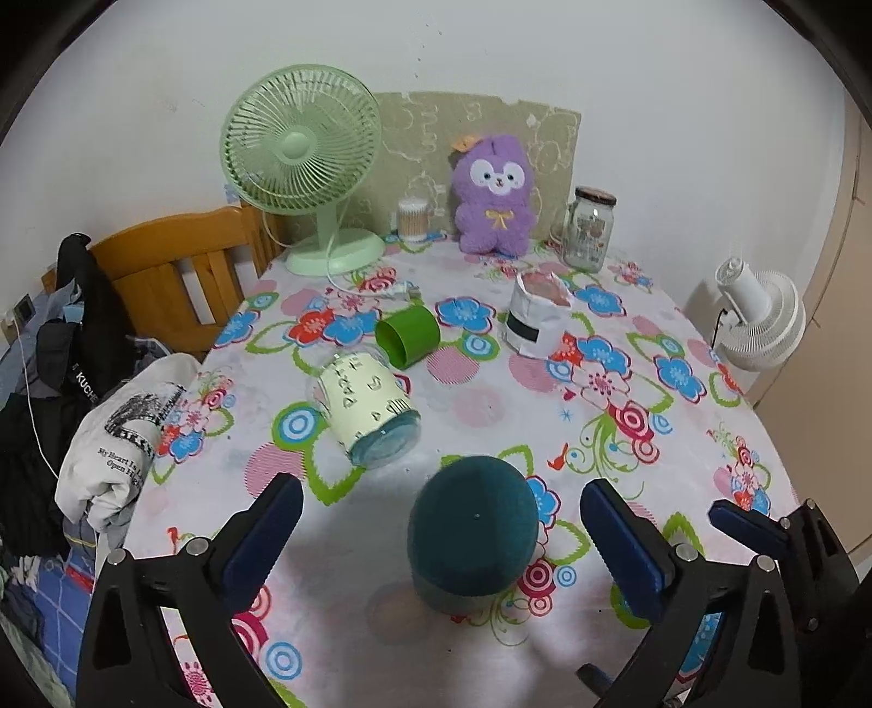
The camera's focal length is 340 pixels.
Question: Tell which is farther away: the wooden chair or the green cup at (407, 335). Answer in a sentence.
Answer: Between the wooden chair and the green cup at (407, 335), the more distant from the lens is the wooden chair.

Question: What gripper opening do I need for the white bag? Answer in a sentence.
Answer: A grasp on the white bag requires a jaw opening of about 6.3 cm.

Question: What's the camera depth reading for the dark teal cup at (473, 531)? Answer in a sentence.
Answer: The distance from the camera to the dark teal cup at (473, 531) is 11.6 cm.

